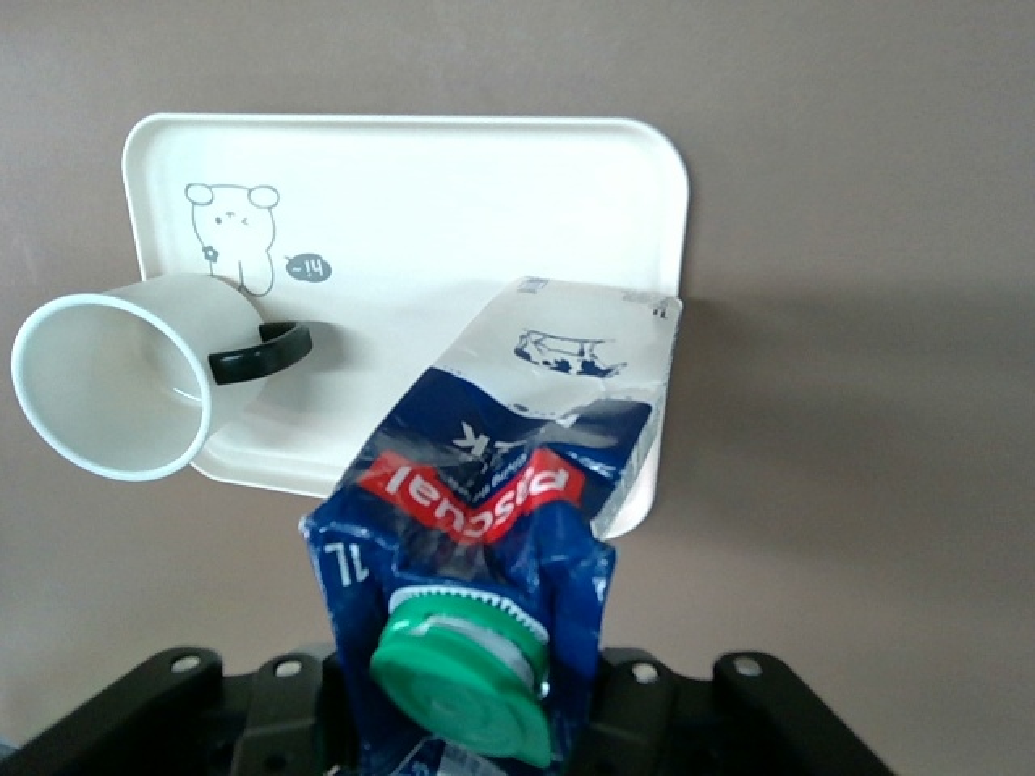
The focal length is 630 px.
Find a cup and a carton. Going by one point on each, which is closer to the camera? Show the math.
Cup: at (120, 379), depth ≈ 34.5 cm
Carton: at (502, 469), depth ≈ 12.7 cm
Comparison: 12.7 < 34.5
Closer: carton
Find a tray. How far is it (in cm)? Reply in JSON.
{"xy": [453, 177], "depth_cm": 31.3}
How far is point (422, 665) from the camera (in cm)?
9.8
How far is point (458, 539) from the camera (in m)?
0.111
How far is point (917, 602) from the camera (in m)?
0.338
